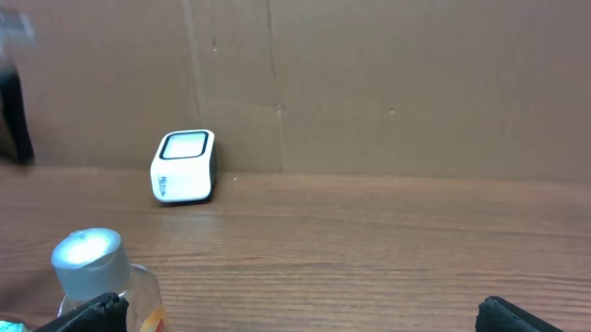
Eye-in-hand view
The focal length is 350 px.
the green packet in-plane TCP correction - 0.264 metres left, 0.170 metres down
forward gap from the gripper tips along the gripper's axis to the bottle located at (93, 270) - 0.062 metres
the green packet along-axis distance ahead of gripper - 0.147 metres
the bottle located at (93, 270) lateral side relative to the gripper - left
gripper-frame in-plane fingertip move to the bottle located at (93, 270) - 0.103 metres left, 0.035 metres down
